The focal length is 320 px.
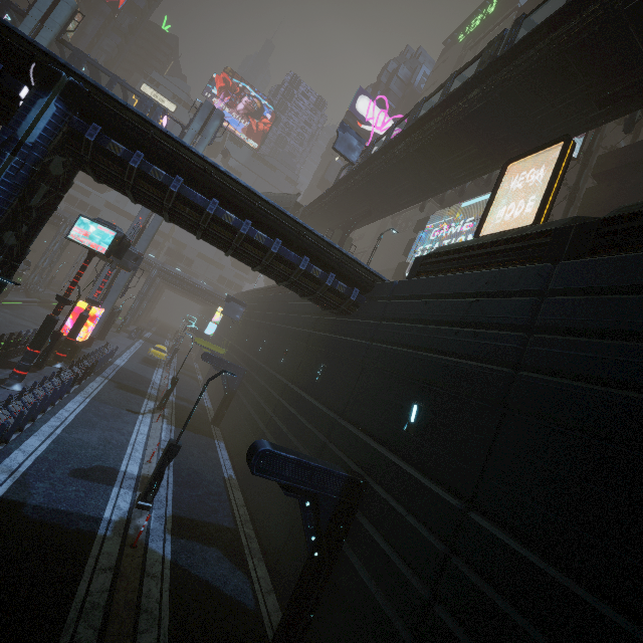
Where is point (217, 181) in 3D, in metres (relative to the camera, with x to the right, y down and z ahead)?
(-3.73, -5.03, 11.55)

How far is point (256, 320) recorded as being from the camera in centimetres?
3097

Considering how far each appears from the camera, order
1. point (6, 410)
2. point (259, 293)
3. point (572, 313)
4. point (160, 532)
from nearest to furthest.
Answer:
point (572, 313)
point (160, 532)
point (6, 410)
point (259, 293)

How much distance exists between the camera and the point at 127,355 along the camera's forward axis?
3494cm

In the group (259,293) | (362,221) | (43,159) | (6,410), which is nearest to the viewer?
(43,159)

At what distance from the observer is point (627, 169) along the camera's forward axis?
19.1m

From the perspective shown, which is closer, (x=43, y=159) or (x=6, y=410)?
(x=43, y=159)

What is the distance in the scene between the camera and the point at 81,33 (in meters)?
75.6

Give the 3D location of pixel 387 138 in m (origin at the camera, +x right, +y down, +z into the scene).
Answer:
(5.12, -14.28, 25.03)

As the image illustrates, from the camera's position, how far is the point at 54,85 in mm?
9727

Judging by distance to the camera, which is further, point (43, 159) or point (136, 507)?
point (136, 507)

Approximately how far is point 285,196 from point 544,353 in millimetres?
36458

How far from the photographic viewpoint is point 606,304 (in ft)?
20.7

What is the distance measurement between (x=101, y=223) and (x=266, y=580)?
59.4 feet

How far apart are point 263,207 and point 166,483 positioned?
12.5 m

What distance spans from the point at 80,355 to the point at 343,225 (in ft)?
88.5

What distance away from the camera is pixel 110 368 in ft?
89.1

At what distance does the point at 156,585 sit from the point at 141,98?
3921 centimetres

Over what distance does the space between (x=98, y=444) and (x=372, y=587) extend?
13.3m

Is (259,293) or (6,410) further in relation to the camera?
(259,293)

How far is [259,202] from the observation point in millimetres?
12242

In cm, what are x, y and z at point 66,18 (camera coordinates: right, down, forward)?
(-2233, -2656, 2819)

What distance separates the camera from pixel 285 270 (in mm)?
13312
